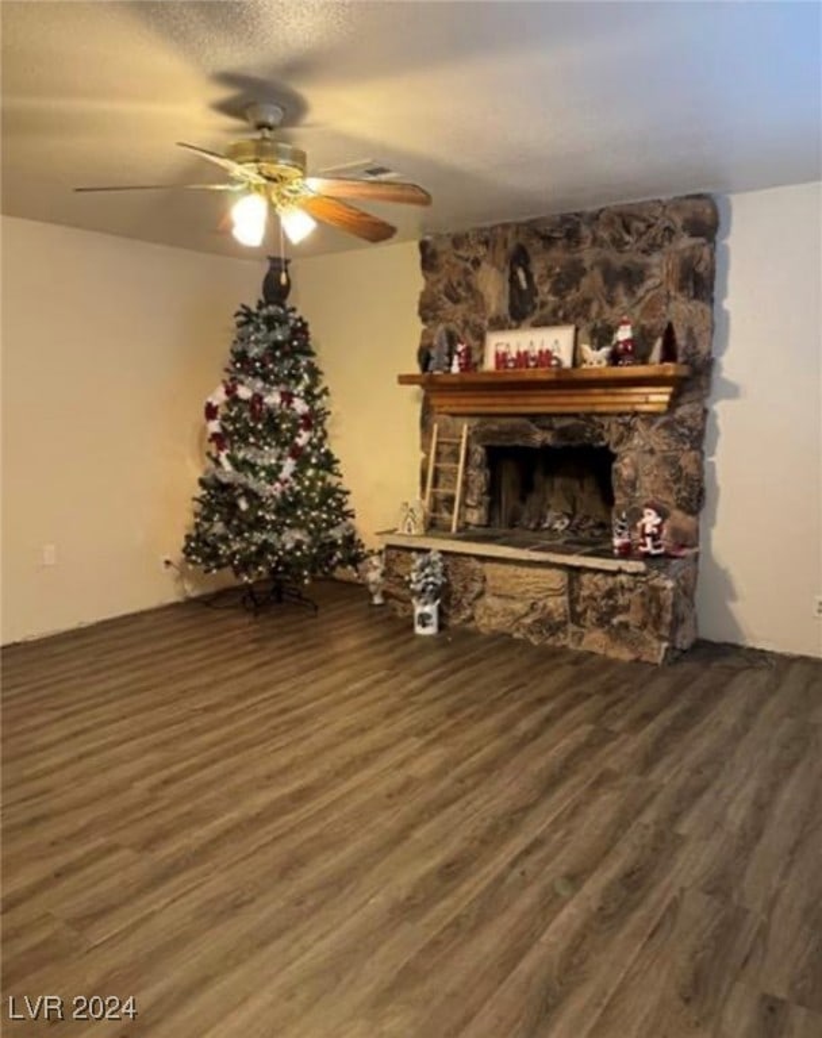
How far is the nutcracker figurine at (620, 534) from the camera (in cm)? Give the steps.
Edges: (621, 511), (621, 557)
Actual size ≈ 25.2 cm
Size in the image = 557 - 511 = 46 px
Focal length ≈ 750 px
Distance = focal length · actual size / size in the image = 750 · 25.2 / 46 = 410.9 cm
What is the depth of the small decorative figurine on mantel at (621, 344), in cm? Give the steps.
Edges: (623, 318), (623, 365)
Actual size ≈ 26.4 cm
Size in the image = 365 - 318 = 47 px
Distance = focal length · actual size / size in the image = 750 · 26.4 / 47 = 421.3 cm
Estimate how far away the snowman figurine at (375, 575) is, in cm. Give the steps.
Edges: (374, 551), (375, 605)
Actual size ≈ 36.4 cm
Size in the image = √((375 - 374)² + (605 - 551)²) = 54 px
Distance = focal length · actual size / size in the image = 750 · 36.4 / 54 = 505.6 cm
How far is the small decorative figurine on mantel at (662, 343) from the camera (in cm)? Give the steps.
Edges: (668, 321), (668, 363)
Actual size ≈ 22.6 cm
Size in the image = 363 - 321 = 42 px
Distance = focal length · actual size / size in the image = 750 · 22.6 / 42 = 403.6 cm
